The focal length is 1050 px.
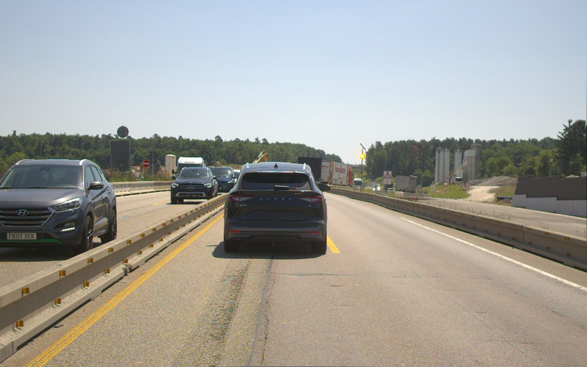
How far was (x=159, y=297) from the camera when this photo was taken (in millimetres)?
12166

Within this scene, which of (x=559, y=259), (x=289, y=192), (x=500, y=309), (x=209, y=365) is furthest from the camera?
(x=559, y=259)

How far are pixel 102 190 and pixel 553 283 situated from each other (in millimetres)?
8315

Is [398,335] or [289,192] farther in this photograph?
[289,192]

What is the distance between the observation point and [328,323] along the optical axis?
10.3 m

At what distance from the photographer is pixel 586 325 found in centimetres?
1053

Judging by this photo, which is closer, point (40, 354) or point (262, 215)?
point (40, 354)

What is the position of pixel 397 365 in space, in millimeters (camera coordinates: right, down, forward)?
(828, 1434, 8174)

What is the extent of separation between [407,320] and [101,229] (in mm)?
8827

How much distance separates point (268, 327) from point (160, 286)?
12.2ft

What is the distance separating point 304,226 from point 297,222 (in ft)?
0.46

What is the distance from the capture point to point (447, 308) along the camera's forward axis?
11764mm

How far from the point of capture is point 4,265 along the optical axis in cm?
1595

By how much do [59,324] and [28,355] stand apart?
1398 millimetres

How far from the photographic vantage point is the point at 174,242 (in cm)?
1934

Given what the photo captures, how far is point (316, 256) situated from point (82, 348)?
9.52 metres

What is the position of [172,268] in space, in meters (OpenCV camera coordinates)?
(-1.78, 1.31, 15.67)

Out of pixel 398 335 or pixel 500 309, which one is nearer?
pixel 398 335

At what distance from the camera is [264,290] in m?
13.0

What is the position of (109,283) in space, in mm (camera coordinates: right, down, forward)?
(-2184, 1229, 12553)

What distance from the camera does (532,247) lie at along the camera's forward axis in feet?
70.9

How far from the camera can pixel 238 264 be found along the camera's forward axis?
16.4 meters

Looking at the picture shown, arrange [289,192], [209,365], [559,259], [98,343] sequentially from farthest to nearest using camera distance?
[559,259]
[289,192]
[98,343]
[209,365]
